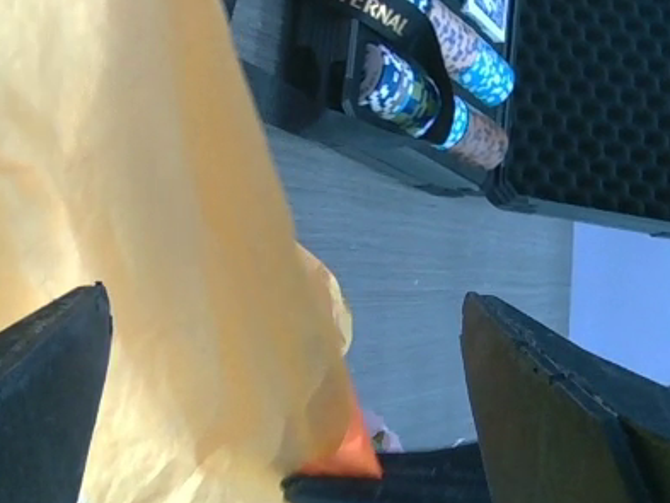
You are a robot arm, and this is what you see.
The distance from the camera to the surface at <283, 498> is 224 millimetres.
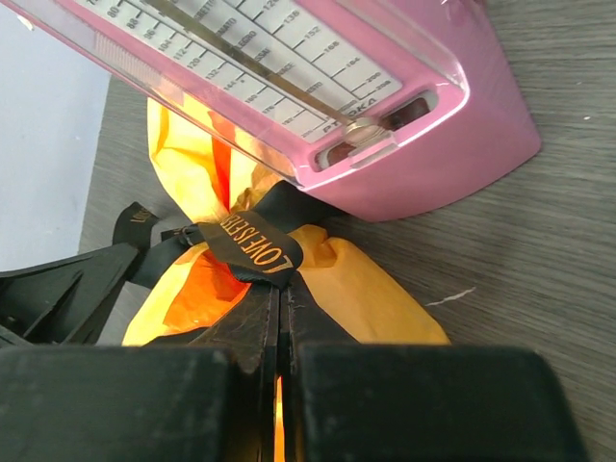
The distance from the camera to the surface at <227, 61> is 122 millimetres.
